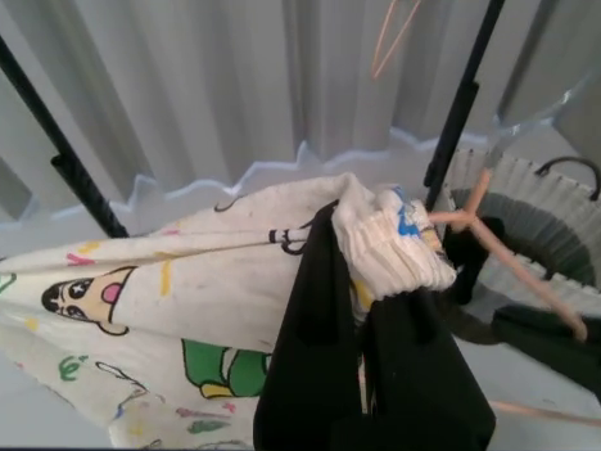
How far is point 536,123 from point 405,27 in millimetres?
918

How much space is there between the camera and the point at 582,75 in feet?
5.187

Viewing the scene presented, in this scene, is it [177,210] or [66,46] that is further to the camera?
[177,210]

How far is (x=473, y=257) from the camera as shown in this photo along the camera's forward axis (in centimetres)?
86.8

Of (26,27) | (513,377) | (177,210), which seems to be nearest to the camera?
(26,27)

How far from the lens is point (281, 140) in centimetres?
148.1

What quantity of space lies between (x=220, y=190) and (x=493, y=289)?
3.240ft

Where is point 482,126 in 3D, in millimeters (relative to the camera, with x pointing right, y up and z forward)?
(737, 400, 1655)

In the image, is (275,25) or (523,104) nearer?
(275,25)

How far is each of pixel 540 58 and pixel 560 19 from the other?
0.143m

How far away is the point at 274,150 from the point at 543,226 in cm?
90.8

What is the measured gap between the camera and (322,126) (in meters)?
1.433

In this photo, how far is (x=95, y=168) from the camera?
1.333 m

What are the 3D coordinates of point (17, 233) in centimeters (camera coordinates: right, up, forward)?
(-96.4, -2.7, 142.9)

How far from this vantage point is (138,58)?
3.628 feet

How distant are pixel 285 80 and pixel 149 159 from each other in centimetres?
51.7

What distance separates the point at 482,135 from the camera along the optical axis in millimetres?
1694

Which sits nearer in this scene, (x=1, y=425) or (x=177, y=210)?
(x=1, y=425)

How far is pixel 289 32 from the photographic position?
1.146 meters

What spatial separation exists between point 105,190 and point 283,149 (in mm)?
625

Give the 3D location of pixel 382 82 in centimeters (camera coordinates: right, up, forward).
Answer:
(26.6, 46.2, 133.8)

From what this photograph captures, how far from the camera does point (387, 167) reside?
160.8 cm

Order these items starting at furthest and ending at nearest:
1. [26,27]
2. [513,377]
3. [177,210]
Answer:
[177,210], [513,377], [26,27]
